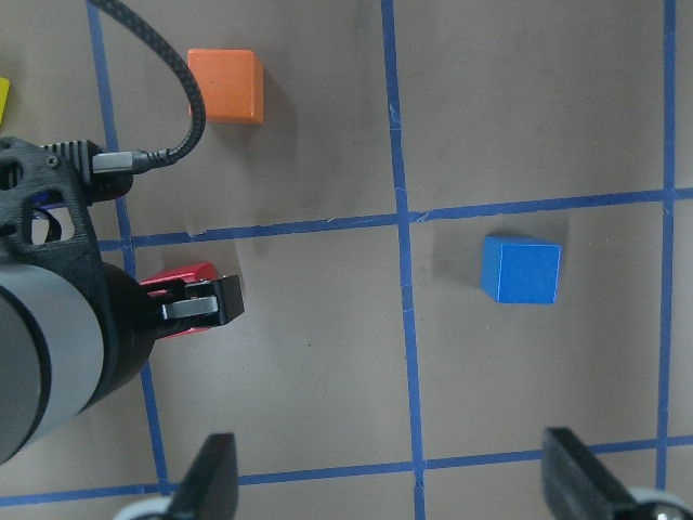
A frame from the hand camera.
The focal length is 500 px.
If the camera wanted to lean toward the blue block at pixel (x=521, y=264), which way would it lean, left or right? right
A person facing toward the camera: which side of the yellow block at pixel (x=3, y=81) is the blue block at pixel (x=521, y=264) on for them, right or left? left
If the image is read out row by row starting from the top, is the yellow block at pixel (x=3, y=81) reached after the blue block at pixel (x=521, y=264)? no
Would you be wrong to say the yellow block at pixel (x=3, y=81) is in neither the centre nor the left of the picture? yes
